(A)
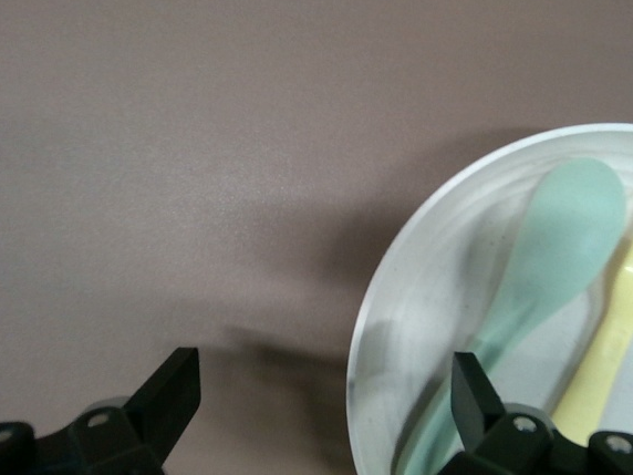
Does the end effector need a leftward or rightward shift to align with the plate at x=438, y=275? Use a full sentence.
Relative to the end effector, the plate at x=438, y=275 falls on the right.
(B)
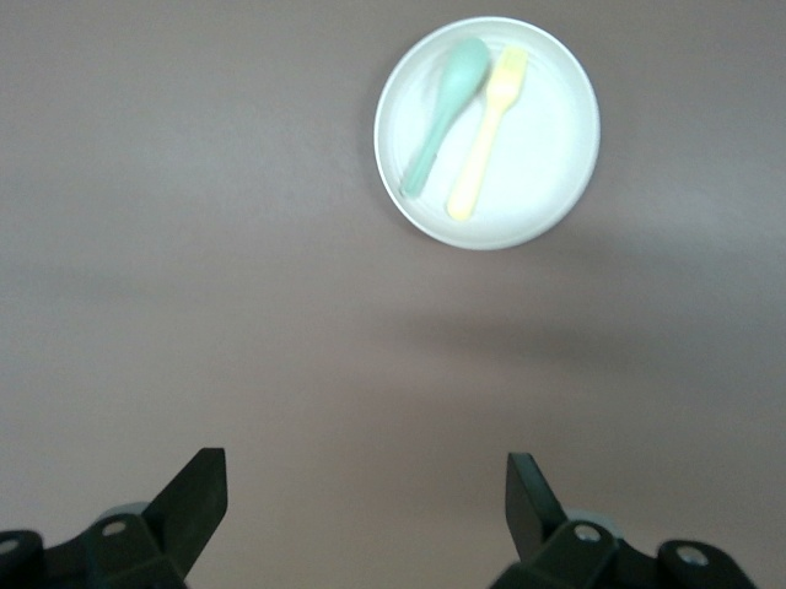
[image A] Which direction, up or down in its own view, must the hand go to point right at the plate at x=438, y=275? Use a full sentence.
In the wrist camera image, pointing straight at the plate at x=438, y=275 requires the gripper to move up.
